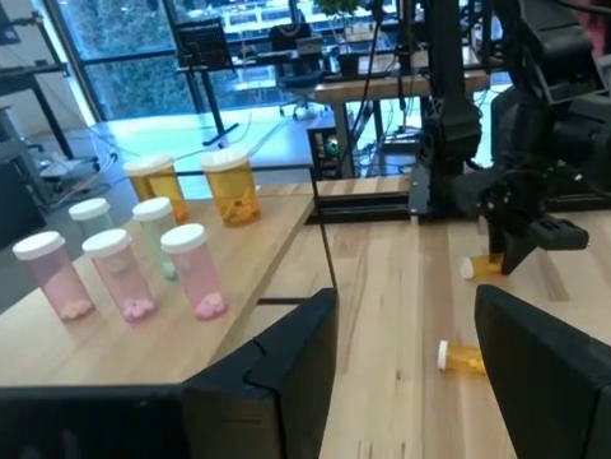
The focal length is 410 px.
Q: A person stands across from the camera looking straight at it. To that person, is the small orange bottle seen at x=458, y=357 on the right or left side of the pink translucent pill bottle seen at x=107, y=249?
A: left
Q: After turning the image a quarter turn clockwise, would the white cap seen at x=42, y=242 sit above or below the small orange bottle seen at x=458, y=357?
A: above
Q: In a list sorted by decreasing x-coordinate, would an object exactly at the image centre come before or after the pink translucent pill bottle seen at x=107, y=249?
A: before
Q: If the camera wanted to lean toward the white cap seen at x=42, y=242, which way would it lean, left or right?
A: left
Q: If the white cap seen at x=42, y=242 and the small orange bottle seen at x=458, y=357 were slid sideways until both sat on one line of sight from the camera, which would block the view of the other, the small orange bottle seen at x=458, y=357 or the white cap seen at x=42, y=242?
A: the white cap
Q: If the lens is focused on the small orange bottle seen at x=458, y=357, should I tell the photographer to turn the focus nearer or farther to sharpen the white cap seen at x=42, y=242?
A: nearer
